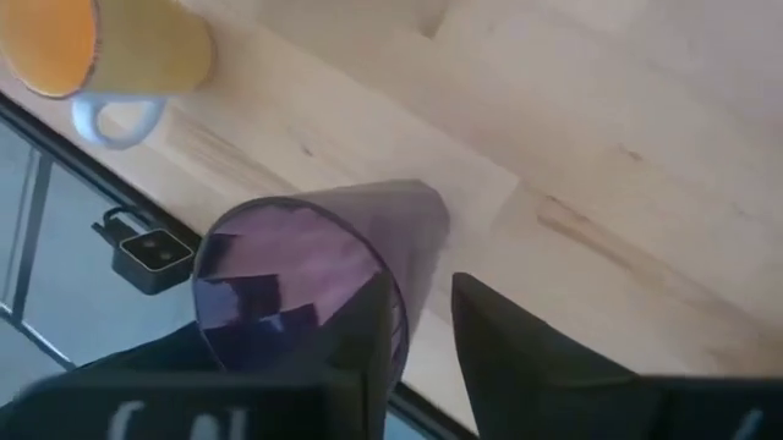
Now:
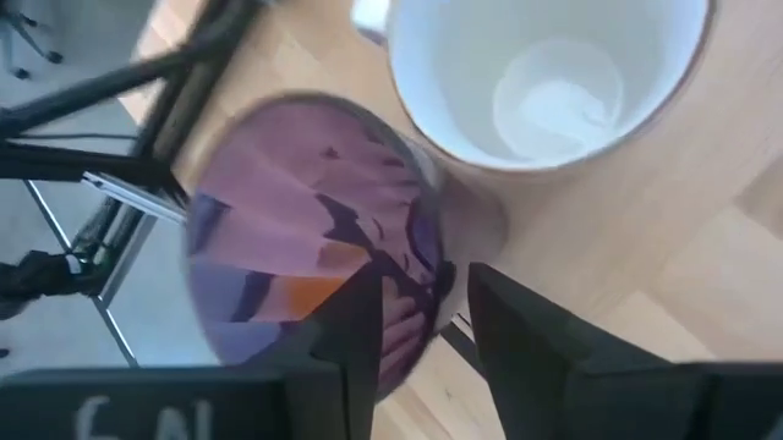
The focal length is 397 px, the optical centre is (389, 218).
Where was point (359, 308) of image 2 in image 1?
on the gripper
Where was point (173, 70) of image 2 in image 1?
out of view
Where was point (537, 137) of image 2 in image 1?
out of view
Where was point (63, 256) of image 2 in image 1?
out of view
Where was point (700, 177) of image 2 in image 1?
out of view
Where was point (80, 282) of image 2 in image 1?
out of view
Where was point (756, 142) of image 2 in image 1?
out of view
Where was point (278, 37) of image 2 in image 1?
out of view
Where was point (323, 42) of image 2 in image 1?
out of view
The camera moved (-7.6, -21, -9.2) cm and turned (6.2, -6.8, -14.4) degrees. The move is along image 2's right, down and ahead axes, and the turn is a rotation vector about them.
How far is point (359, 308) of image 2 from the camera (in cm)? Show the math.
In image 1: it moves with the camera, so can't triangulate
Depth by eye ≈ 7.5 cm
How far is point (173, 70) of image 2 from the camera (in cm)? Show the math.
In image 1: out of view, so can't triangulate
Depth by eye ≈ 48.7 cm
